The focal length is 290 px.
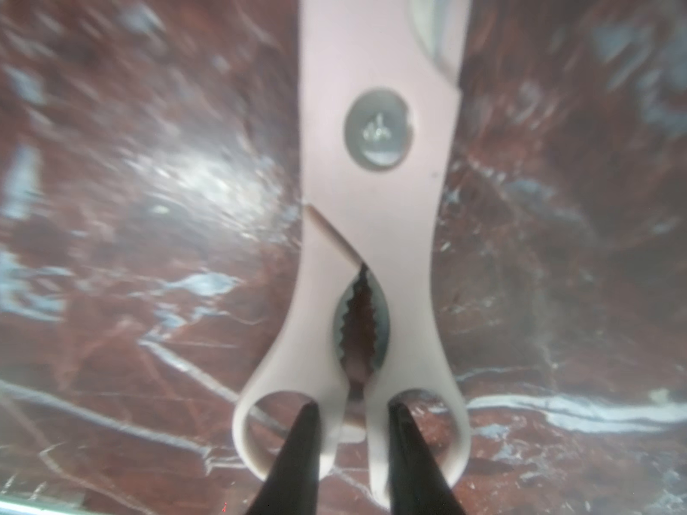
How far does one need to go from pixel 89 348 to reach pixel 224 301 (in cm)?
5.1

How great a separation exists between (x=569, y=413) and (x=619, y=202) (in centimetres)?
7.7

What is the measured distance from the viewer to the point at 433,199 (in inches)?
2.51

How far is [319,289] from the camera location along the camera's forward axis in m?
0.074

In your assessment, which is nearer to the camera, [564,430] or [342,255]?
[342,255]

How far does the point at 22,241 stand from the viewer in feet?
0.247

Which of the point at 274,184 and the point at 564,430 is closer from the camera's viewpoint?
the point at 274,184

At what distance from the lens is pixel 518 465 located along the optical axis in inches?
4.76

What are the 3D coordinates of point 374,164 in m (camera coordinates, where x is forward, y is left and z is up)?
(0.061, -0.007, 0.018)

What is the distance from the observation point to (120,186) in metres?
0.067

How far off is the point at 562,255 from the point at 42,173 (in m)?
0.123

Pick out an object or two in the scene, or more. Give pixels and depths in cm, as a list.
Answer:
- large cream-white kitchen scissors (371, 178): 6.2 cm

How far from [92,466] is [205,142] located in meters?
0.154

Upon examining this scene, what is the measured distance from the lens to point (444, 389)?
0.086 m

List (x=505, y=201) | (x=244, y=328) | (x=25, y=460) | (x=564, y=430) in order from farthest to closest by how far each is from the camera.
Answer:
(x=25, y=460)
(x=564, y=430)
(x=244, y=328)
(x=505, y=201)

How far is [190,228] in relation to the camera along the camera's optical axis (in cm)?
7.2

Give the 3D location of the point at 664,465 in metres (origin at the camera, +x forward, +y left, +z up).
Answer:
(0.118, -0.134, -0.081)

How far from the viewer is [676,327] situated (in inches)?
3.19
